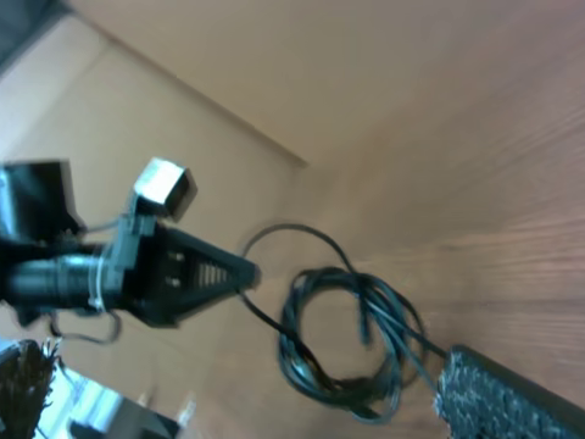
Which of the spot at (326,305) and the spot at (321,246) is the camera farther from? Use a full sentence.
Given the spot at (326,305) and the spot at (321,246), the farther one from the lens is the spot at (321,246).
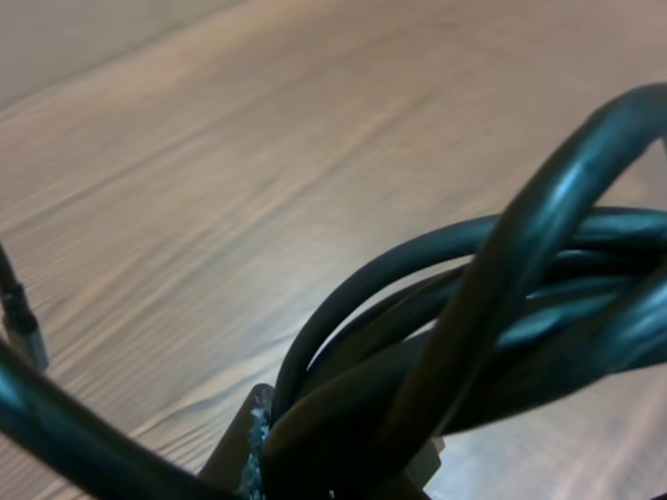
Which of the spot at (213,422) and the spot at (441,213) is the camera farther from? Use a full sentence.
Given the spot at (213,422) and the spot at (441,213), the farther one from the lens is the spot at (441,213).
